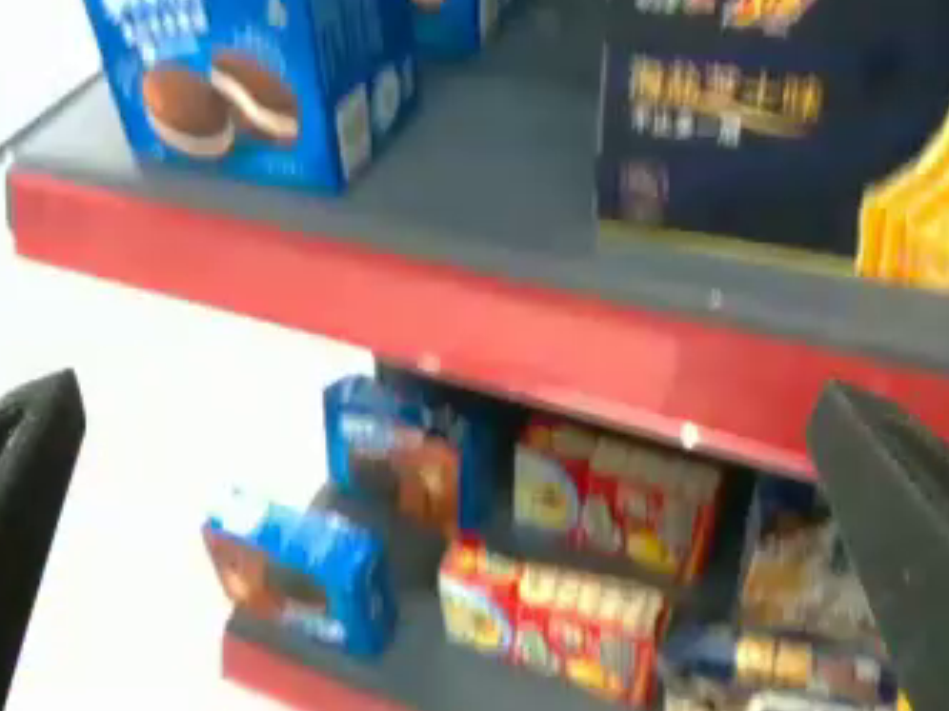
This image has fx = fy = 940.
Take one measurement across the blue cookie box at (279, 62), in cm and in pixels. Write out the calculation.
Physical size ~ 12.5 cm
Edges: (104, 62), (413, 62)
Size in pixels = 413 - 104 = 309 px
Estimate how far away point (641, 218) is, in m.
0.325
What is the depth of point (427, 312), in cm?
33.0
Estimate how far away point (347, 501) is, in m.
0.756
